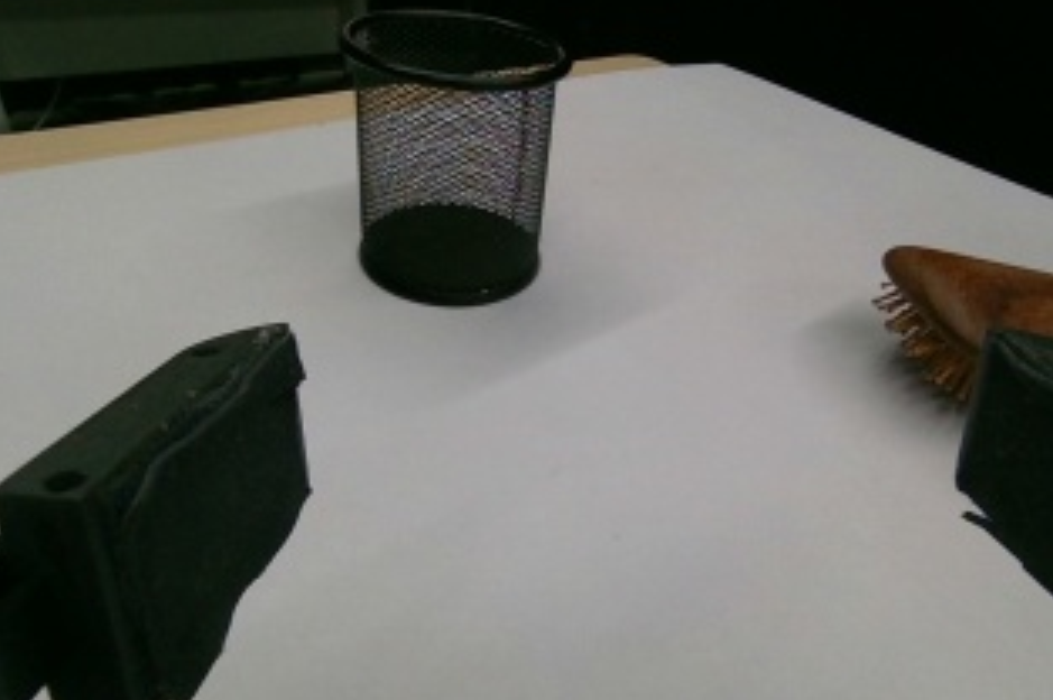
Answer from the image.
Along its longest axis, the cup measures 5 inches.
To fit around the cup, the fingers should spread 3 inches.
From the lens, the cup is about 10 inches away.
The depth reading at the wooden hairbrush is 11 inches.
